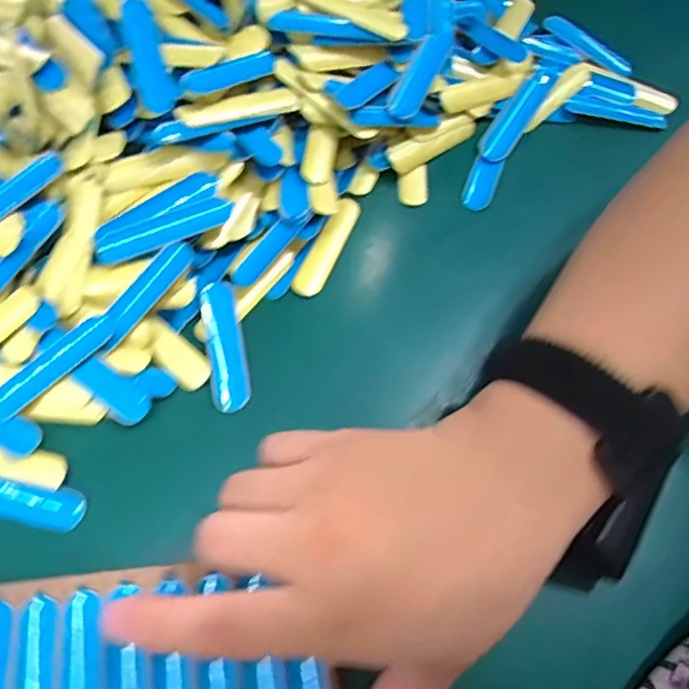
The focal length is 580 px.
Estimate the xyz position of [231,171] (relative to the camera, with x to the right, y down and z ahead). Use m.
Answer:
(-0.055, -0.084, 0.279)

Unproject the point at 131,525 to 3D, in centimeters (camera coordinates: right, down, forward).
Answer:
(-9.2, 7.8, 24.9)

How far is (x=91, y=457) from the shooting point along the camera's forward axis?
0.829 ft

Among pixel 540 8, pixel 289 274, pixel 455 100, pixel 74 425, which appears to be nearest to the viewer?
pixel 74 425

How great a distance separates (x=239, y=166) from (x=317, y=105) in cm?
5.3

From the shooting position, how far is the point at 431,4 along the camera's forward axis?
33.1 centimetres

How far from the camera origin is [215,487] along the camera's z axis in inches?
10.19

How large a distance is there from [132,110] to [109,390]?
0.131 meters

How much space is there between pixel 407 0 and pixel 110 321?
0.798 feet

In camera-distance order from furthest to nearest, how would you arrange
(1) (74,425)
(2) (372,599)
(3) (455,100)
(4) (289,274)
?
(3) (455,100) → (4) (289,274) → (1) (74,425) → (2) (372,599)

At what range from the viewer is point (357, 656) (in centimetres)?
17.7

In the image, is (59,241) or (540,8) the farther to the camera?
(540,8)

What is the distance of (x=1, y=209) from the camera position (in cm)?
26.2

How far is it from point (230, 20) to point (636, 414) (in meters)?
0.265

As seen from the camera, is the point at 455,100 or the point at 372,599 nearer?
the point at 372,599

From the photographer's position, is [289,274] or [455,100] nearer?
[289,274]

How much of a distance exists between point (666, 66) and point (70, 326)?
2.605 feet

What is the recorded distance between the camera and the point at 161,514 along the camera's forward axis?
25.2 cm

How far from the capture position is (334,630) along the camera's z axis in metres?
0.174

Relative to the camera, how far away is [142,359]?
26.5 cm

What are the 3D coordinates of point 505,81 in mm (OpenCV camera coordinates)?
(98, -161, 355)

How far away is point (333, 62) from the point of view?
30.8 cm

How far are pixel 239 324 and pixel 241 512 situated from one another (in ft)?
0.340
